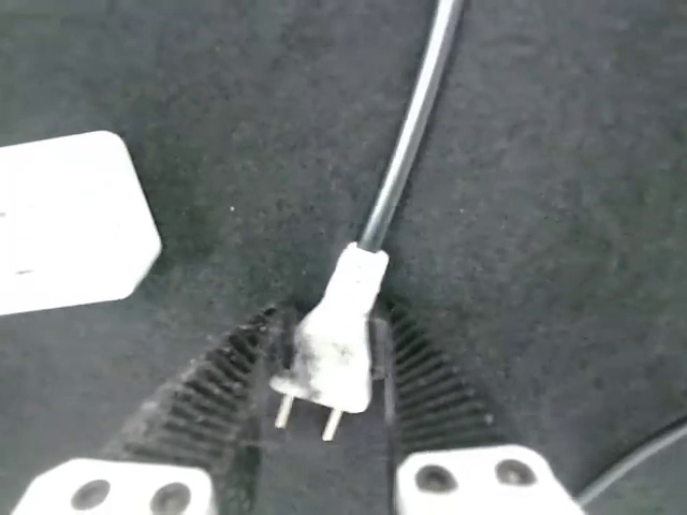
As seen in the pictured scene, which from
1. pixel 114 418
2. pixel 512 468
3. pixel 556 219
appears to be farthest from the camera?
pixel 114 418

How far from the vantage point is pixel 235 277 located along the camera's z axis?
11.4cm

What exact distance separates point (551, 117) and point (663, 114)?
2.2 centimetres

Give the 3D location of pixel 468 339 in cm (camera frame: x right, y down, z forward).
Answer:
(3.2, 2.2, 12.0)

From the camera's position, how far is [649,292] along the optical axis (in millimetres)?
114

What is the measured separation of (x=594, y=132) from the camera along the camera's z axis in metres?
0.098

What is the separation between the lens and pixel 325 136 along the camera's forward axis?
0.099 m

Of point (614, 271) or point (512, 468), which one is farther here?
point (614, 271)

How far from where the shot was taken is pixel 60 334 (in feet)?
0.402

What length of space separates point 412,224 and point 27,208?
0.075m

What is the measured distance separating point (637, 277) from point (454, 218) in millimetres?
45

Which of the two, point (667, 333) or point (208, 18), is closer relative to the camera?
point (208, 18)

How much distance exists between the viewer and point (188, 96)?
0.096 meters

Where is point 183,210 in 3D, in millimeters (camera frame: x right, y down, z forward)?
(-34, -9, 107)

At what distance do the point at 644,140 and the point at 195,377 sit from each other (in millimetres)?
102

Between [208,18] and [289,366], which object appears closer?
[208,18]

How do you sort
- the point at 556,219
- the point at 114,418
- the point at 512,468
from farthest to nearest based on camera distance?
the point at 114,418, the point at 556,219, the point at 512,468

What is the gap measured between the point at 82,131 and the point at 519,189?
9.1 cm

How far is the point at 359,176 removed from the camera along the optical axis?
103 mm

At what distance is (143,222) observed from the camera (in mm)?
104

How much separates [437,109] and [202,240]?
0.190ft

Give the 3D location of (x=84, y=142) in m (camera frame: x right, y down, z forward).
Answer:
(-0.050, -0.021, 0.096)

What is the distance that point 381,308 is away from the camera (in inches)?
4.40
